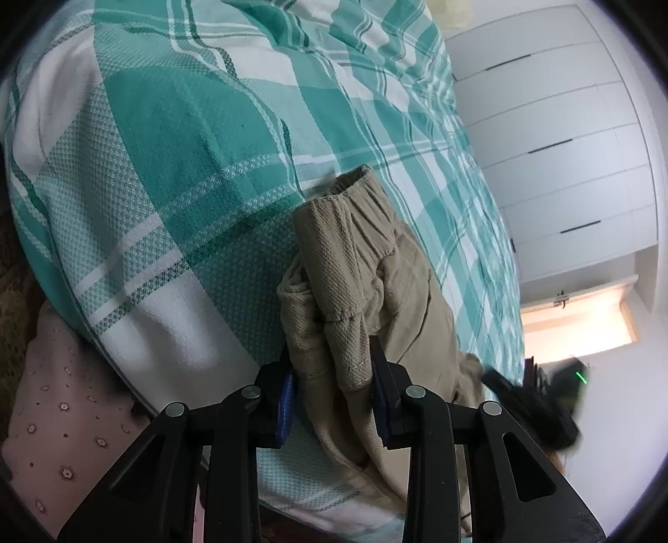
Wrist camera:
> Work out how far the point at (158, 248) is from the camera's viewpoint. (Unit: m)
0.082 metres or so.
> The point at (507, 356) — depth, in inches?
Its depth is about 26.7 inches.
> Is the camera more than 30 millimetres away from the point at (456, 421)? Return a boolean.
True
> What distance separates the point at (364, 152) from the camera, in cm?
Roughly 23.1 centimetres from the viewpoint.
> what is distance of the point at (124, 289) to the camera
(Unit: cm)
The point at (124, 289) sits about 7.9 centimetres away.
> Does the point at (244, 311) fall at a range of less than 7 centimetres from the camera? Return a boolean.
False
